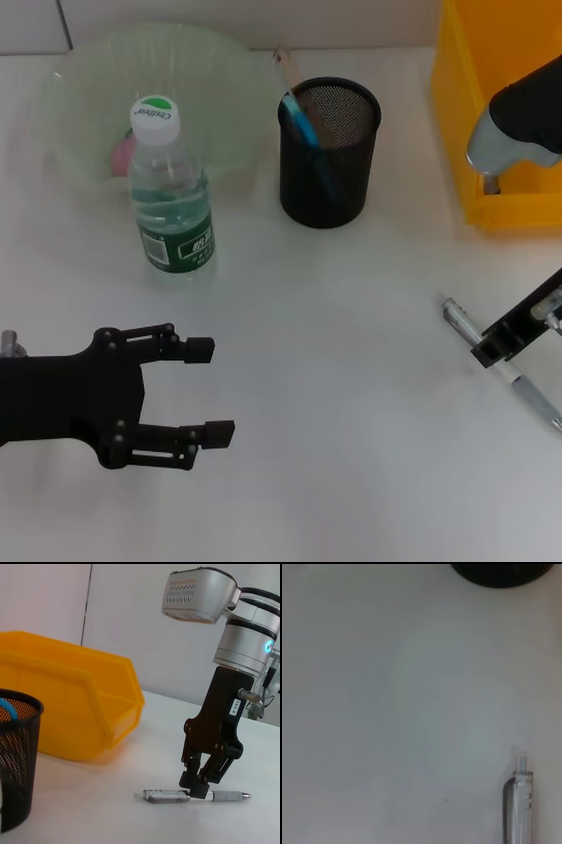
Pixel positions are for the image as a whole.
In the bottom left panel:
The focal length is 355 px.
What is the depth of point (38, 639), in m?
0.522
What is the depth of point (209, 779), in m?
0.381
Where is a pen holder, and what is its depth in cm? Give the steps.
Location: (14, 761)
Endpoints: (21, 693), (21, 823)
Apparent span = 823 - 693 = 130 px
Physical span ~ 11.9 cm
Distance from the camera = focal length * physical span / apparent span = 355 * 11.9 / 130 = 32.5 cm
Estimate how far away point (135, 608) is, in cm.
81.6
